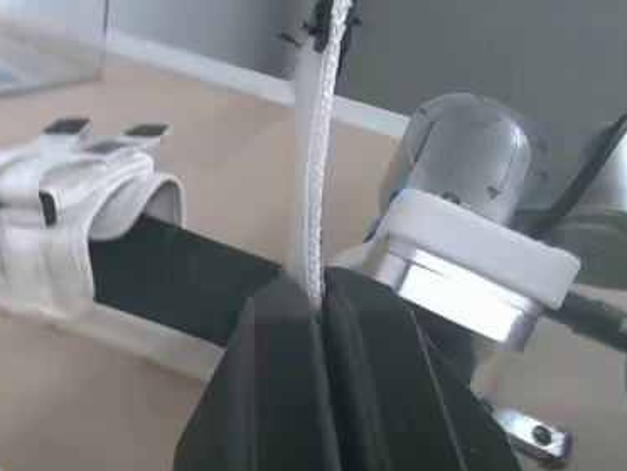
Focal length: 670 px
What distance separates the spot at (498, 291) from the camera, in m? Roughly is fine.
approx. 0.17 metres

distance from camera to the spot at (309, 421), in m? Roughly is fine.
approx. 0.06 metres

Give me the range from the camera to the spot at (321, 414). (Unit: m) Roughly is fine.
approx. 0.06 metres

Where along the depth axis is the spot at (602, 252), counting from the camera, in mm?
approx. 277 millimetres

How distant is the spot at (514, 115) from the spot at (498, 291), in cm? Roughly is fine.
approx. 13 centimetres

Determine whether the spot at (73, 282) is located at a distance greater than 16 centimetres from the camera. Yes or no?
yes

